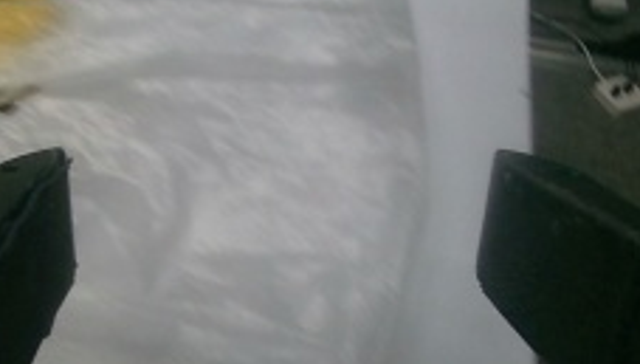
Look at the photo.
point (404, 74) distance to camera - 203 millimeters.
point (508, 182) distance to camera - 97 millimeters.
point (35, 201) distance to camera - 79 millimeters.
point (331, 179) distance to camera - 175 millimeters.
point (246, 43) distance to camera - 210 millimeters.
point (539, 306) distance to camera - 91 millimeters.
